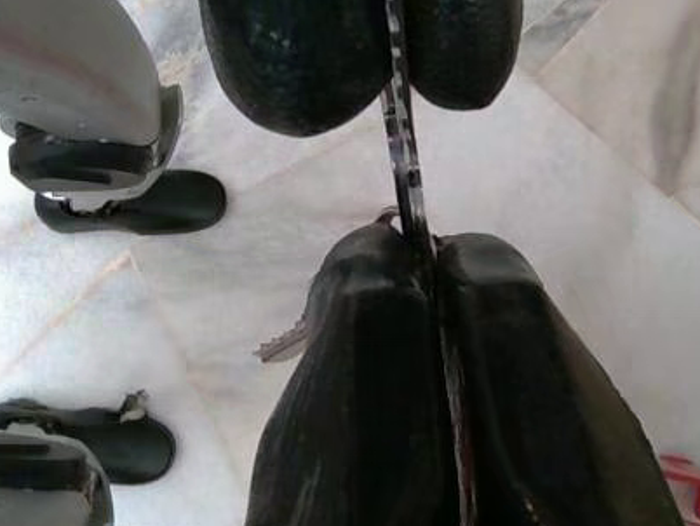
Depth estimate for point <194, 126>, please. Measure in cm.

77.2 cm

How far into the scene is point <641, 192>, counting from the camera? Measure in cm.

81.9 cm

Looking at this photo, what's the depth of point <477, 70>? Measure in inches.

3.0 in

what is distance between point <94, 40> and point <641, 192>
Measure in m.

0.679 m

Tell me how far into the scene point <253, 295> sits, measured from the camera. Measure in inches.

29.3 in

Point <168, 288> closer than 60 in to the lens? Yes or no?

yes

